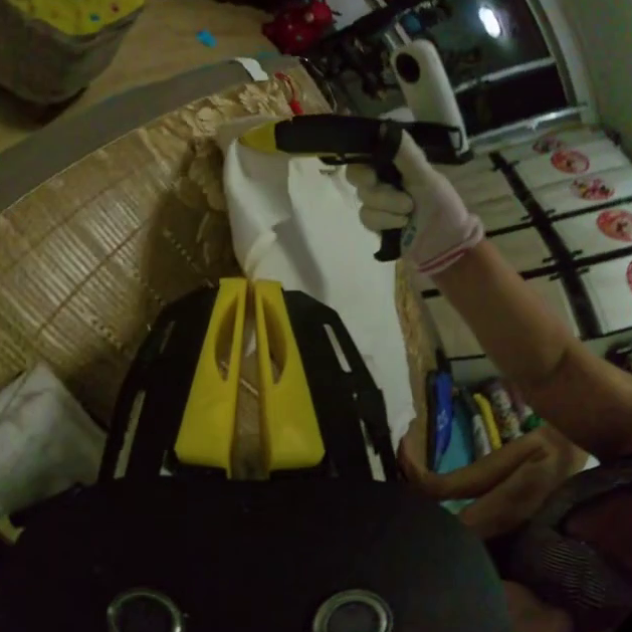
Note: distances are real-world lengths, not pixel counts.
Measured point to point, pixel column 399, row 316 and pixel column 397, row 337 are 13.9 centimeters apart.
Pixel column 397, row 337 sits 102.9 centimeters from the camera.
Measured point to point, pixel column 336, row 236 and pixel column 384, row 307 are 34.8 centimeters apart.
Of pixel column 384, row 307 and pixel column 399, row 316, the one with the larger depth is pixel column 399, row 316.
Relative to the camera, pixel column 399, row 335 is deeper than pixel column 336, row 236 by 37.1 centimeters.
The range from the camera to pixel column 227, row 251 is 39.4 centimeters.
